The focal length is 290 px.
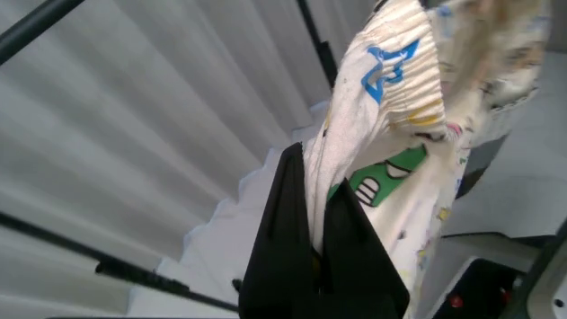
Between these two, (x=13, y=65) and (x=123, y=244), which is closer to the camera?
(x=13, y=65)

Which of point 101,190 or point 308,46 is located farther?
point 308,46

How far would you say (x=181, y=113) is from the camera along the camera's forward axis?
3.993 ft

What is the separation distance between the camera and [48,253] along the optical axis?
1097 mm

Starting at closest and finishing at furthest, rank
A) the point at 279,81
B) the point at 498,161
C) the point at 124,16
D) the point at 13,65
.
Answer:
the point at 13,65, the point at 124,16, the point at 498,161, the point at 279,81

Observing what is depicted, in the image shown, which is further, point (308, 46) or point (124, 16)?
point (308, 46)

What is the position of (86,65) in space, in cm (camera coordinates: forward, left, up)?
(92.4, 63.4, 30.4)

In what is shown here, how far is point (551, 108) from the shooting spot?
1163 millimetres

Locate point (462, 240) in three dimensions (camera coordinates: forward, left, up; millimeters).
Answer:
(872, -537, -244)

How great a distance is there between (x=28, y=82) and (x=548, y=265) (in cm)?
123.3

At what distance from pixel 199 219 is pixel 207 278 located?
0.966 feet

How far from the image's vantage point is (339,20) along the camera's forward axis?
143.9cm

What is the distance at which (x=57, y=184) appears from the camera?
1011 mm

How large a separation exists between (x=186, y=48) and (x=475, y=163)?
1.099 meters

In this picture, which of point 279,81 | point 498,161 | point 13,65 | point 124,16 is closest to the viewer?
point 13,65

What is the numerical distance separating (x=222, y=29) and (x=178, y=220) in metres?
0.921

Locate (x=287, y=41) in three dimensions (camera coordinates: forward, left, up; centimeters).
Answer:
(134.7, -2.1, 54.4)

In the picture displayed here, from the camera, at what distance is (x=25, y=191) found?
94.4 cm

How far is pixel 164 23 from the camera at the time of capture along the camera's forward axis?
102.2 cm

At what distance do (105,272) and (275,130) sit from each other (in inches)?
40.68

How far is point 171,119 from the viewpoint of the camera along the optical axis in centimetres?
119.9

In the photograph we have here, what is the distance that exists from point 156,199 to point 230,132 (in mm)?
450

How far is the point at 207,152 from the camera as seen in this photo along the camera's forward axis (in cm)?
137.7
